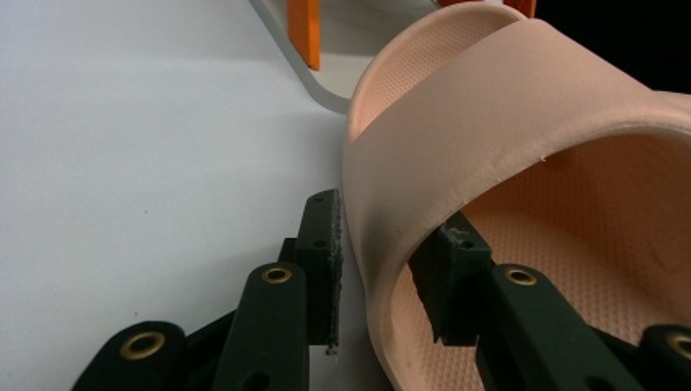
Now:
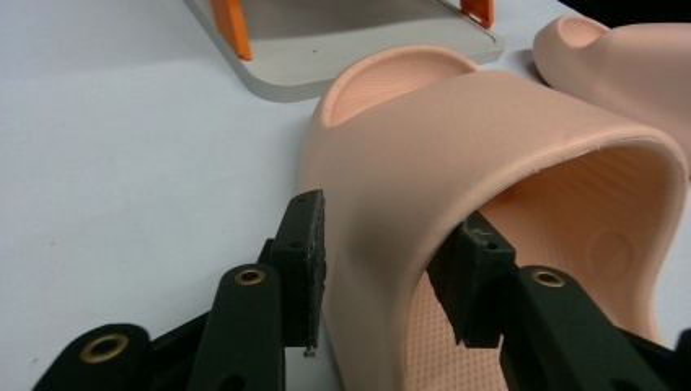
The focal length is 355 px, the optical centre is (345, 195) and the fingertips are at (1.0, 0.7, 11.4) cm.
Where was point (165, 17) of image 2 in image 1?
[237, 18]
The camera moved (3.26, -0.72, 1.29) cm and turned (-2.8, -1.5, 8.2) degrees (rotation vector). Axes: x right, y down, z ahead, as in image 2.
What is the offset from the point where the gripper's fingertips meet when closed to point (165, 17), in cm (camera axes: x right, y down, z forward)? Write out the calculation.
Same point in image 1: (237, 18)
Lens distortion: small
Without the rotation = (237, 18) rotated by (2.8, 1.5, -8.2) degrees = (219, 15)
Shift in x = 219 − 165 = 54 px
Pixels from centre = 219 − 345 = -126 px
Depth = (focal length × move right − pixels from centre × move ahead) / shift = (355 × 3.26 − (-126) × 1.29) / 54 = (1157.3 − (-162.54)) / 54 = 1319.84 / 54 = 24.4 cm
Right of the camera ≈ -12.5 cm
Down from the camera ≈ -12.4 cm
From the fingertips = (right, down, depth) − fingertips = (-12.5, -12.4, 24.4) − (1.0, 0.7, 11.4) = (-13.5, -13.1, 13.0) cm
Is that point where the fingertips would close? no
